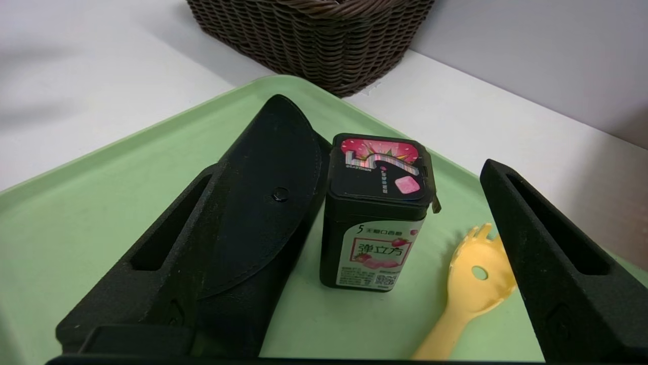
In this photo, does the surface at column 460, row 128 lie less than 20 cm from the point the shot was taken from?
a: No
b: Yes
a
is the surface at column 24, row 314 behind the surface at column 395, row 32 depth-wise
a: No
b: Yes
a
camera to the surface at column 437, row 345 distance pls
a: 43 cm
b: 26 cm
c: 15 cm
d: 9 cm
c
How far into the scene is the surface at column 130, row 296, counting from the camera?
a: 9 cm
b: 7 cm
b
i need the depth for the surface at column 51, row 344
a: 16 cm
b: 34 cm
a
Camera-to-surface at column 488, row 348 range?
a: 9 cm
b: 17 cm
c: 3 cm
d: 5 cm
b
